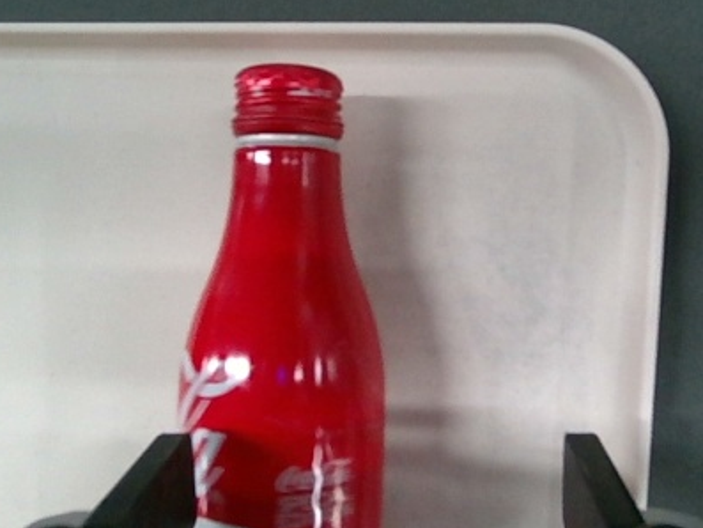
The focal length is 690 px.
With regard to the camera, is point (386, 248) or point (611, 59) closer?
point (611, 59)

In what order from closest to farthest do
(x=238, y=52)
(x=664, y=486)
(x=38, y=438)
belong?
(x=664, y=486), (x=238, y=52), (x=38, y=438)

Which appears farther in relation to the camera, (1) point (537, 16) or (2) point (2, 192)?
(2) point (2, 192)

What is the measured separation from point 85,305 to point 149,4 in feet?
0.339

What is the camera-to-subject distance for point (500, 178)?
7.78 inches

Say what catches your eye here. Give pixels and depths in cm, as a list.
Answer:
- bottle [284, 376]: 16.2 cm

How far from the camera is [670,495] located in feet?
0.618

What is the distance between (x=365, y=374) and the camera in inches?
6.79

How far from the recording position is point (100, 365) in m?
0.237

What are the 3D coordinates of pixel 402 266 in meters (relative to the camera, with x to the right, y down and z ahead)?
(0.016, 0.001, 0.207)

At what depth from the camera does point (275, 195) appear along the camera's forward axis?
0.171 m

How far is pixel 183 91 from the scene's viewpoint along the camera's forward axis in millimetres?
226

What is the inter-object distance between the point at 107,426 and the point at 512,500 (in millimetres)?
133

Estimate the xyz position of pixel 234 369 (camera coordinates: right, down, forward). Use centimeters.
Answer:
(-2.7, 2.4, 16.4)

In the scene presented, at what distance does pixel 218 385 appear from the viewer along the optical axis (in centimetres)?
16.5

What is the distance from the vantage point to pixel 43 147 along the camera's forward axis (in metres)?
0.242

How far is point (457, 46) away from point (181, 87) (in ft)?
0.301
